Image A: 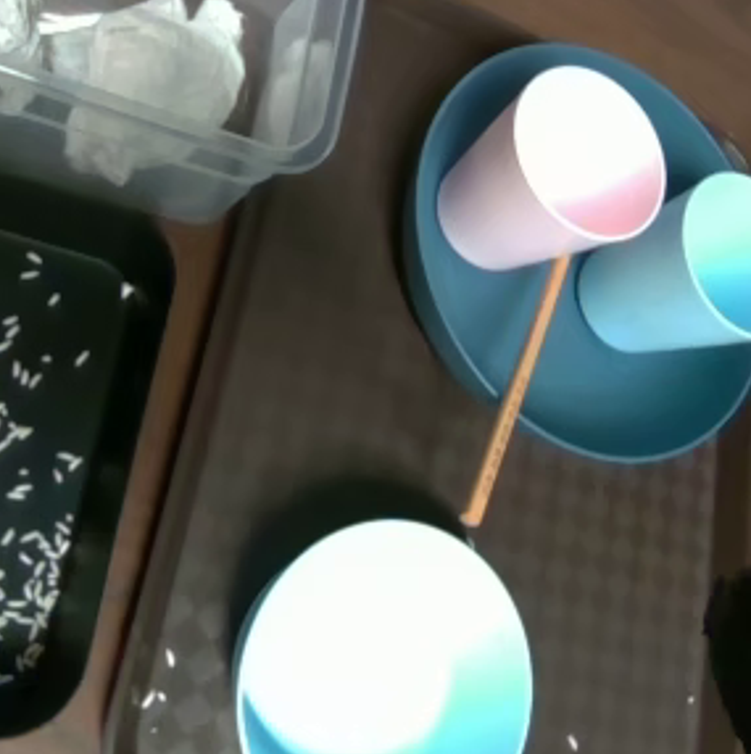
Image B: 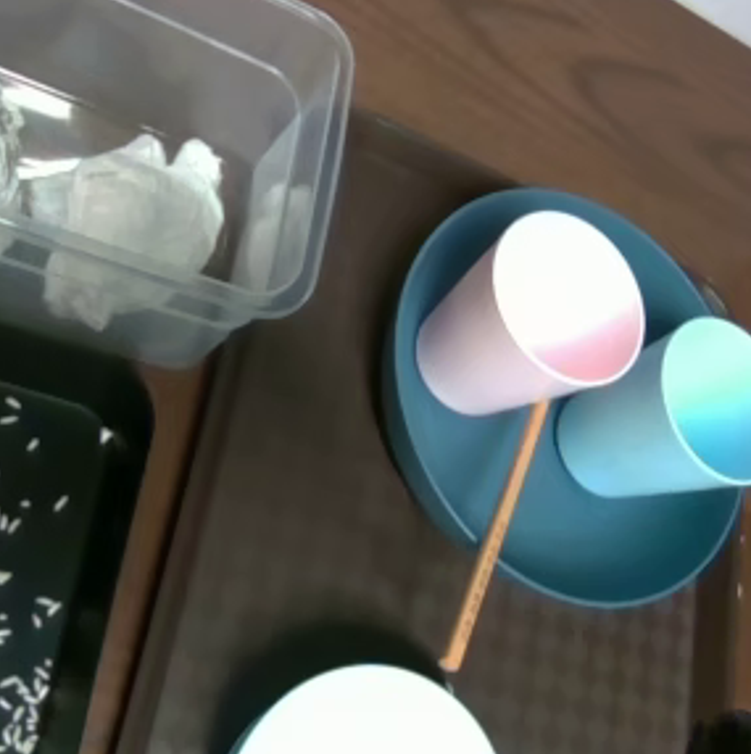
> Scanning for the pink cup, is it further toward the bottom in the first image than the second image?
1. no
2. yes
1
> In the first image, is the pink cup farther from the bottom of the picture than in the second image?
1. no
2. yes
2
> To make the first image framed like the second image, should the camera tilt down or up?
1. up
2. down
1
